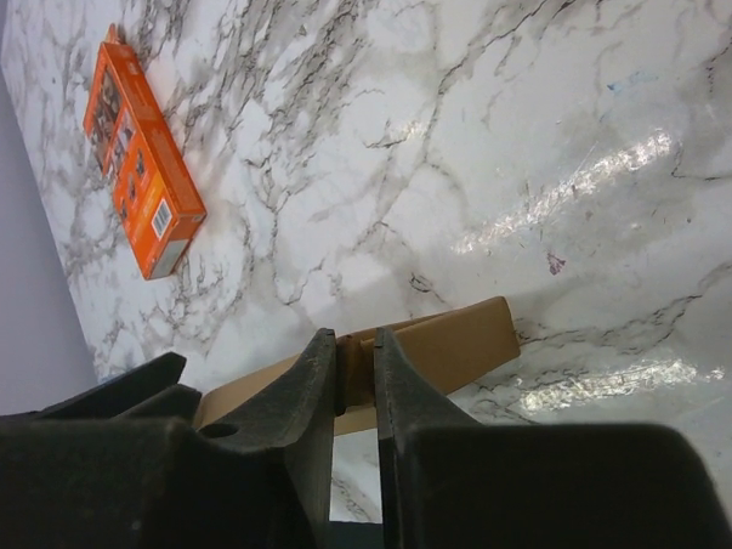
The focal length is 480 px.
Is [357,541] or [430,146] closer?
[430,146]

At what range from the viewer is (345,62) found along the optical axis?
24.1 centimetres

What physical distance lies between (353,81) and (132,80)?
24.6cm

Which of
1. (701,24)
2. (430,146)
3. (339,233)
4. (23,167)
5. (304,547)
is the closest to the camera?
(304,547)

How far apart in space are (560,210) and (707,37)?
0.067 metres

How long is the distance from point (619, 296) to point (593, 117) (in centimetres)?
6.4

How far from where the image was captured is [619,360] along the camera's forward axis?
171 mm

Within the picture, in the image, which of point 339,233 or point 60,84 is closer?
point 339,233

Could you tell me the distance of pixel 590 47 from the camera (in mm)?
160

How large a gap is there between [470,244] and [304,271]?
0.399 feet

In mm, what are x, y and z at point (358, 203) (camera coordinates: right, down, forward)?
(-4, -37, 251)

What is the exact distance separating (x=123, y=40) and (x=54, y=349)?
0.475 meters

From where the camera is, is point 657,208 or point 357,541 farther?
point 357,541

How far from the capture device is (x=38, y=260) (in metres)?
0.716

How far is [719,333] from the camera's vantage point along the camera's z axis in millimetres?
147

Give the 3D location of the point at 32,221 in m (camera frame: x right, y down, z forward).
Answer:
(-0.507, -0.080, 0.730)

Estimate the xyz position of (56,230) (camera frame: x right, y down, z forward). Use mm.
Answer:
(-446, -64, 693)

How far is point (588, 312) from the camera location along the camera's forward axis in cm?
17.6

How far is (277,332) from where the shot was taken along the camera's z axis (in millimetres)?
329

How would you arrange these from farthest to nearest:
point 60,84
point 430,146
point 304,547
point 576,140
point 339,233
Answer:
point 60,84
point 339,233
point 430,146
point 576,140
point 304,547

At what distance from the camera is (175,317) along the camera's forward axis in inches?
17.55

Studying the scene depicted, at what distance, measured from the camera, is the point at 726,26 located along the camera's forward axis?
134 millimetres
